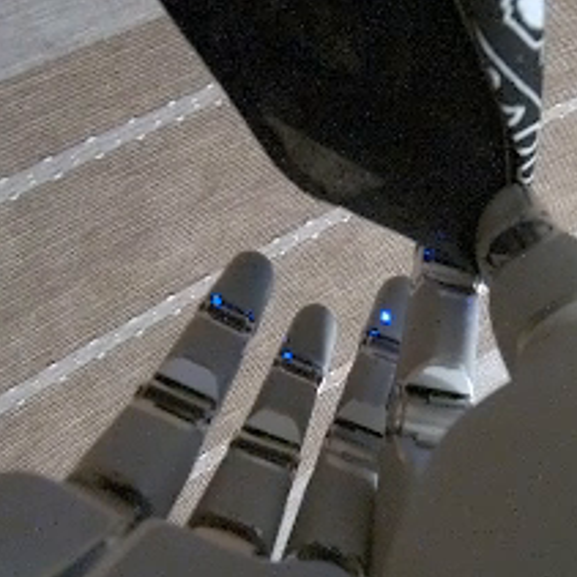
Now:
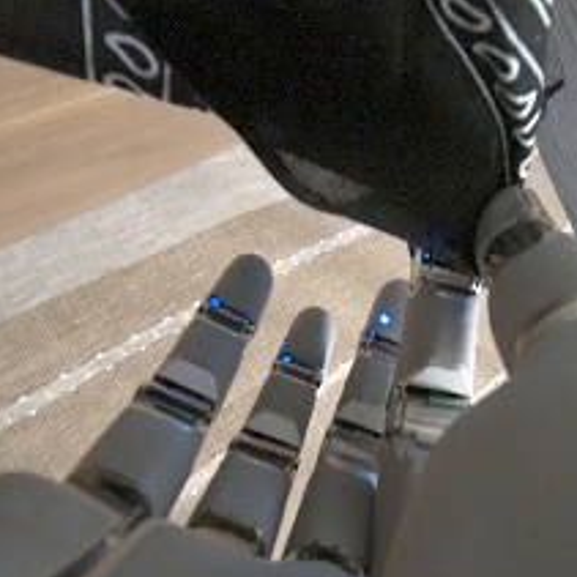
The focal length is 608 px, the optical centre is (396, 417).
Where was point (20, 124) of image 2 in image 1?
out of view
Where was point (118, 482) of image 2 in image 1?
on the gripper
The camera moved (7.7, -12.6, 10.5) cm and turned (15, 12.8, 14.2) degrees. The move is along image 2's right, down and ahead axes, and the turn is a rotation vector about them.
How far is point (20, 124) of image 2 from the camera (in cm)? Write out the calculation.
Match in image 1: out of view, so can't triangulate
Estimated depth ≈ 29.7 cm
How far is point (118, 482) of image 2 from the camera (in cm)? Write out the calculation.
Match in image 1: it moves with the camera, so can't triangulate
Estimated depth ≈ 9.7 cm
